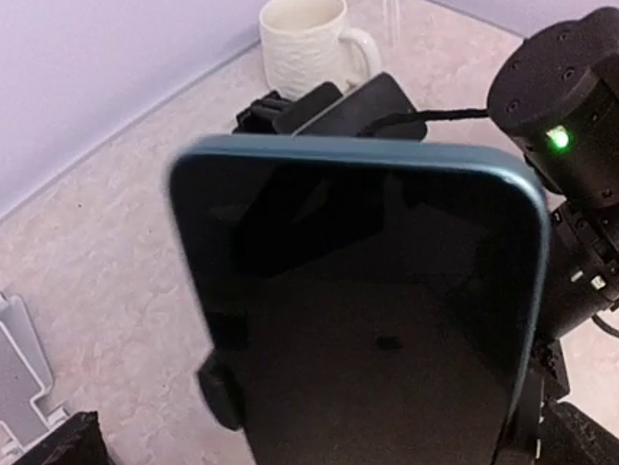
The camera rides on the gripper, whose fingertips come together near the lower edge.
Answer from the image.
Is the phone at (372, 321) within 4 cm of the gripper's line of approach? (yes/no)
Yes
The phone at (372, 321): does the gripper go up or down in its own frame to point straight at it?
Up
